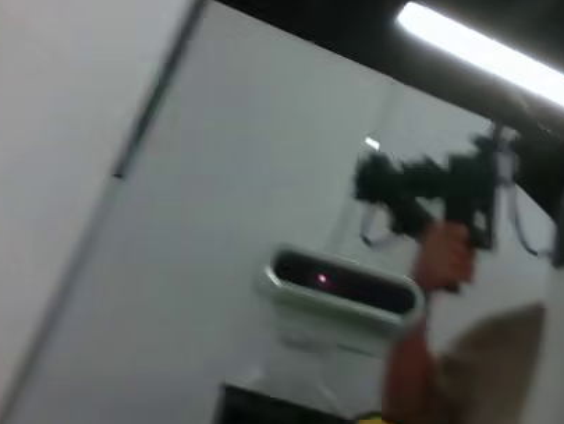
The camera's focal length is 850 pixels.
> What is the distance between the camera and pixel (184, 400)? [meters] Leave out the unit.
1.31
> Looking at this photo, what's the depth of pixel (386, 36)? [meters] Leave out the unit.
3.74
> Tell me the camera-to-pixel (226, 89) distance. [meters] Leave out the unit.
1.52
